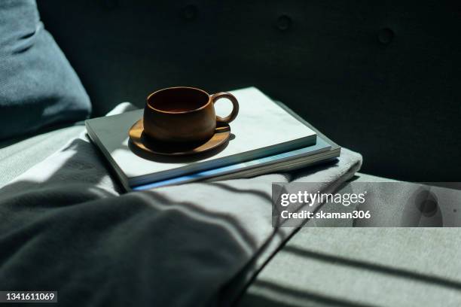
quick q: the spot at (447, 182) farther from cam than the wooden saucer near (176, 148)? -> Yep
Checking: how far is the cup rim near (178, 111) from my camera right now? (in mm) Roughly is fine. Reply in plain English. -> It's about 939 millimetres away.
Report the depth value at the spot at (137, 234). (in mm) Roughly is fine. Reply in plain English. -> That's 796 millimetres.
